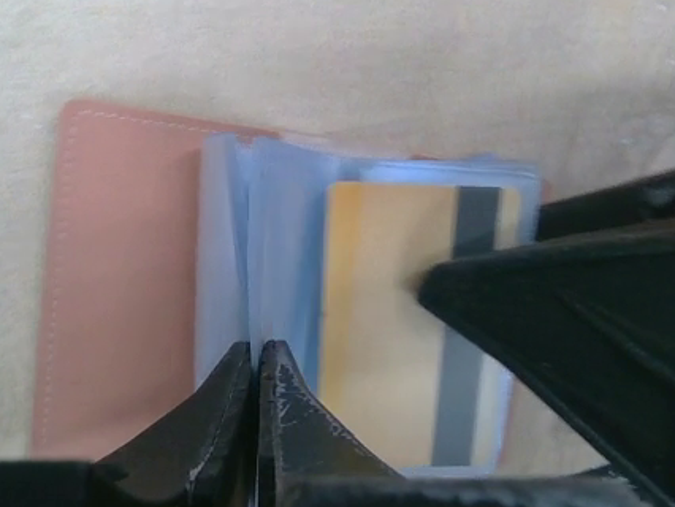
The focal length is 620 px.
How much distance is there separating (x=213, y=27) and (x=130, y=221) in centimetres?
5.6

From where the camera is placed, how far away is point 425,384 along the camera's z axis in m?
0.186

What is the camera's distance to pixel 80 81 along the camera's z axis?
150 mm

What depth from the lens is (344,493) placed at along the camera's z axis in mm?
32

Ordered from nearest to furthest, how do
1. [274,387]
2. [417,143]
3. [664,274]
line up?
[274,387] → [664,274] → [417,143]

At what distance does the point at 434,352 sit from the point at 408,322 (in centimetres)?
1.3

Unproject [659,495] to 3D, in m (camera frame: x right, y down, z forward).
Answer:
(0.068, 0.051, 0.134)

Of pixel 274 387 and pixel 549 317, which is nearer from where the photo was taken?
pixel 274 387

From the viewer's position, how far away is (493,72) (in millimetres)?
203

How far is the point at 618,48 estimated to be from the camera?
224 millimetres

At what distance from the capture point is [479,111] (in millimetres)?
203

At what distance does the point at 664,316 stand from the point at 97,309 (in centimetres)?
13.6

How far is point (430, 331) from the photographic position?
0.184m

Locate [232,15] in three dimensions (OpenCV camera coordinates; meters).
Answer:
(-0.029, -0.064, 0.164)

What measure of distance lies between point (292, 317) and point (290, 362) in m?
0.046

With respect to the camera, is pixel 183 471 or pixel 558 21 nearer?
pixel 183 471

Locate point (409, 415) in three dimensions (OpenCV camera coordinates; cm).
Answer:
(2.1, 4.8, 18.6)

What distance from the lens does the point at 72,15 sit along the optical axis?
0.483ft

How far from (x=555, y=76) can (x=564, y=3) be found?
0.024 m

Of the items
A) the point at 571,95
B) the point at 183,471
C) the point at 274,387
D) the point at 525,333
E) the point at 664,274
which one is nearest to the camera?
the point at 183,471

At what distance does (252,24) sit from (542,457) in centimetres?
19.0

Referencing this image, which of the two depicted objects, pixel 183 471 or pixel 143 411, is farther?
pixel 143 411

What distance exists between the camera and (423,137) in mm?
196
